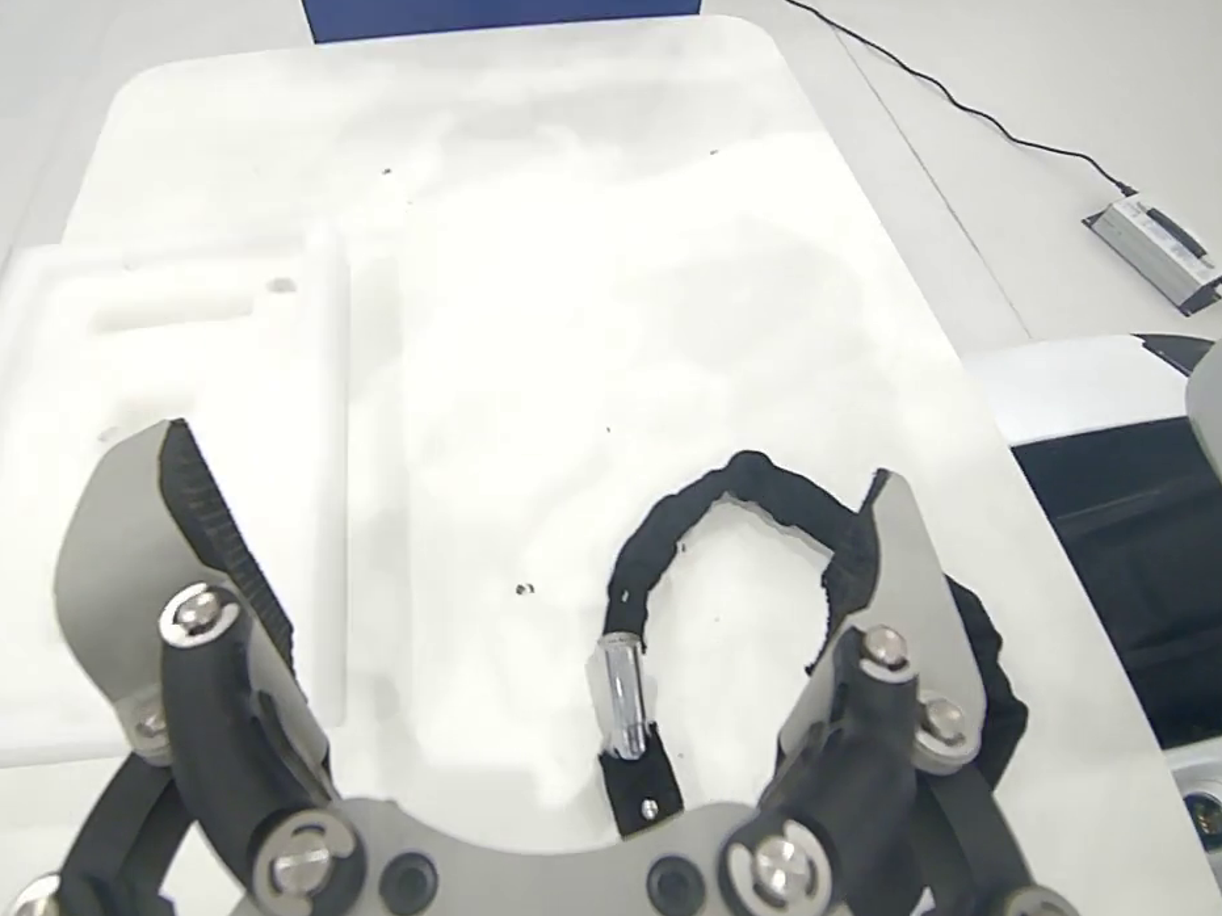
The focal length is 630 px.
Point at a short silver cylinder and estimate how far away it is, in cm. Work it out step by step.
Location: (622, 687)
Endpoints: (621, 632), (624, 758)
Size in pixels = √((624 - 621)² + (758 - 632)²) = 126 px
Actual size ≈ 5.2 cm
Distance from the camera = focal length × actual size / size in pixels = 630 × 5.2 / 126 = 26.0 cm
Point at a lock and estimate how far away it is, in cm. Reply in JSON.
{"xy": [649, 549], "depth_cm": 31.2}
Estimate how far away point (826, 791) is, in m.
0.069
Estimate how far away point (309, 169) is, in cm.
48.3
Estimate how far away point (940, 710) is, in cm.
7.8
